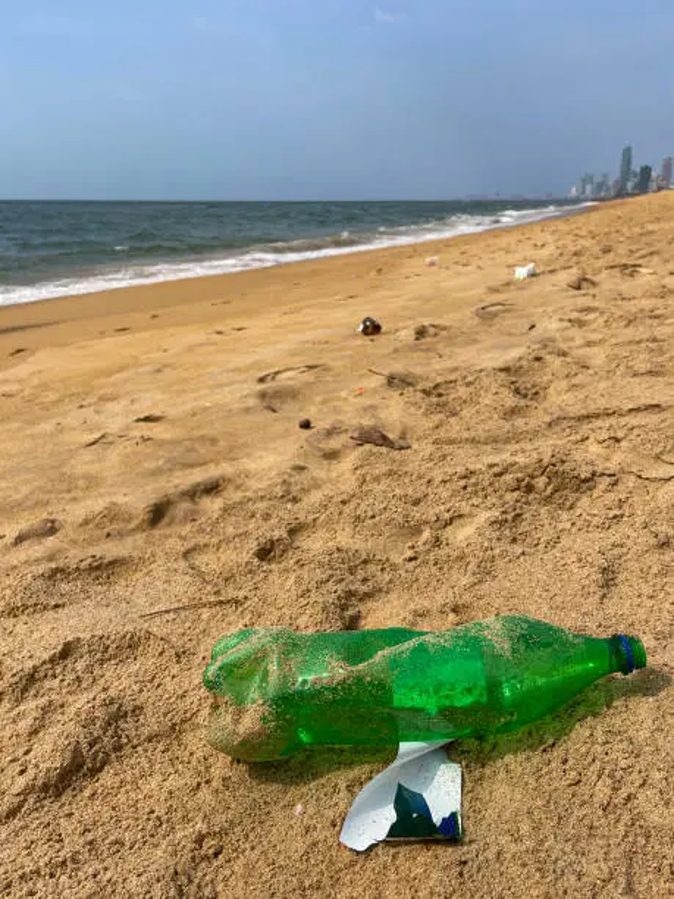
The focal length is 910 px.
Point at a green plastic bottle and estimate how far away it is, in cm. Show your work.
Location: (398, 682)
Opposite edges: (213, 704), (645, 660)
Span in pixels = √((645 − 213)² + (704 − 660)²) = 434 px
True span ≈ 30.6 cm
Depth = focal length × true span ÷ span in pixels = 910 × 30.6 ÷ 434 = 64.2 cm
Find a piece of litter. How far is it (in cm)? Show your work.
Location: (407, 801)
Opposite edges: (341, 840), (460, 767)
Span in pixels = √((460 − 341)² + (840 − 767)²) = 140 px
True span ≈ 9.1 cm
Depth = focal length × true span ÷ span in pixels = 910 × 9.1 ÷ 140 = 59.1 cm
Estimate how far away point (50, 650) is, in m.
0.741
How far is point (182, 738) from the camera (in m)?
0.661
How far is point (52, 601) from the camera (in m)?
0.814
